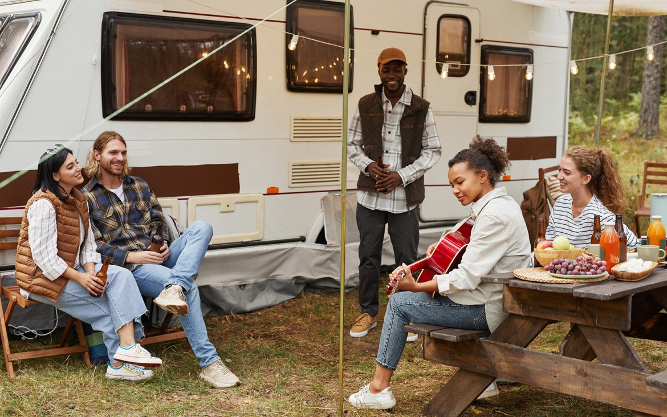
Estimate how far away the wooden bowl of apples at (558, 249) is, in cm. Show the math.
Opposite edges: (535, 260), (581, 248)
True span ≈ 21.1 cm
Span in pixels = √((581 − 535)² + (260 − 248)²) = 48 px
Focal length ≈ 750 px
Distance from the camera = focal length × true span ÷ span in pixels = 750 × 21.1 ÷ 48 = 329.7 cm
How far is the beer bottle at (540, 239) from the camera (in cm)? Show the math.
Opposite edges: (542, 217), (536, 266)
True span ≈ 24.9 cm
Span in pixels = √((542 − 536)² + (266 − 217)²) = 49 px
Distance from the camera = focal length × true span ÷ span in pixels = 750 × 24.9 ÷ 49 = 381.1 cm
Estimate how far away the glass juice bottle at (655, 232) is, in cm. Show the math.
Opposite edges: (660, 215), (655, 245)
True span ≈ 14.7 cm
Span in pixels = √((660 − 655)² + (245 − 215)²) = 30 px
Distance from the camera = focal length × true span ÷ span in pixels = 750 × 14.7 ÷ 30 = 367.5 cm
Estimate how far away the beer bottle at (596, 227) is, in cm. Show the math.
Opposite edges: (599, 215), (594, 244)
True span ≈ 14.6 cm
Span in pixels = √((599 − 594)² + (244 − 215)²) = 29 px
Distance from the camera = focal length × true span ÷ span in pixels = 750 × 14.6 ÷ 29 = 377.6 cm
